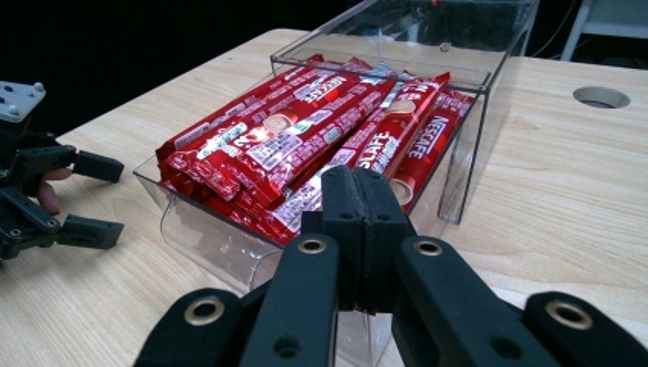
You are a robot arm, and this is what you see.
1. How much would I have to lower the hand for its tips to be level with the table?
12.1 cm.
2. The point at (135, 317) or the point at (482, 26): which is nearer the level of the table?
The point at (135, 317).
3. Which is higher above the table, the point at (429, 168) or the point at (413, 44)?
The point at (429, 168).
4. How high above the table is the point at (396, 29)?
8.0 cm.
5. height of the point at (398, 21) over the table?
8.7 cm.
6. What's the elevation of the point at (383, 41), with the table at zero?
6.8 cm.
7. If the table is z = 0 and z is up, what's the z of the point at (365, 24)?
9.4 cm.
